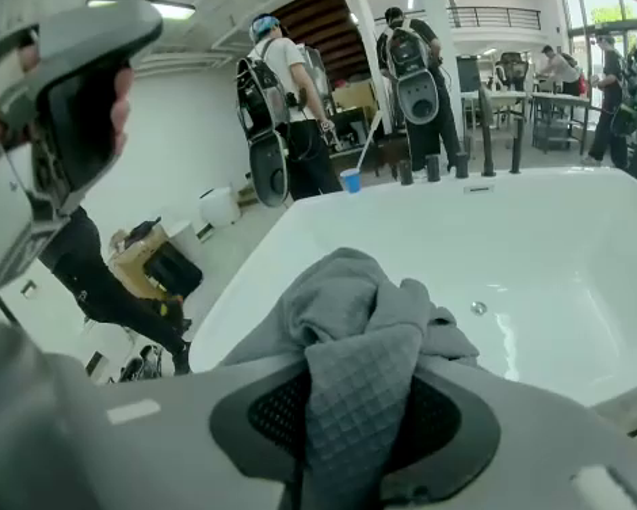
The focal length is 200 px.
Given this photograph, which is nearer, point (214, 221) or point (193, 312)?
point (193, 312)

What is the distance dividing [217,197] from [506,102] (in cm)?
384.8

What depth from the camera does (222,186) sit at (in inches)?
133.47

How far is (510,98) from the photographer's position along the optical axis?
1.244 metres

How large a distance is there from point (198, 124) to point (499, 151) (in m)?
4.525

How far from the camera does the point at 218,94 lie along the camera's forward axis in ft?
10.138

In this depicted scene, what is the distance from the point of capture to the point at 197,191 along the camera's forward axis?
9.728ft

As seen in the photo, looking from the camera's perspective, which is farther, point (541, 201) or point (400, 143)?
point (400, 143)

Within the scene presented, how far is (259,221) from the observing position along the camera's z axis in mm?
2651

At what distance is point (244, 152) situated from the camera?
377.8 cm

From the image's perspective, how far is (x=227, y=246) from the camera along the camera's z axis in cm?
245.7

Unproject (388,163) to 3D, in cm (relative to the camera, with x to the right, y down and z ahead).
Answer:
(94.6, -129.2, 257.3)

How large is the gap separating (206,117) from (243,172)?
3.966ft

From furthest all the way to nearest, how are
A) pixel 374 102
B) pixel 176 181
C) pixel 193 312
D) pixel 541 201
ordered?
pixel 176 181 → pixel 374 102 → pixel 193 312 → pixel 541 201

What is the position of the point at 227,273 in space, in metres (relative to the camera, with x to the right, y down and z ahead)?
(-0.894, 0.179, 1.965)

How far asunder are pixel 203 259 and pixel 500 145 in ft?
13.768

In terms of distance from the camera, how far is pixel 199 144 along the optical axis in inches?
115.80

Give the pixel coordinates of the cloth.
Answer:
(354, 380)
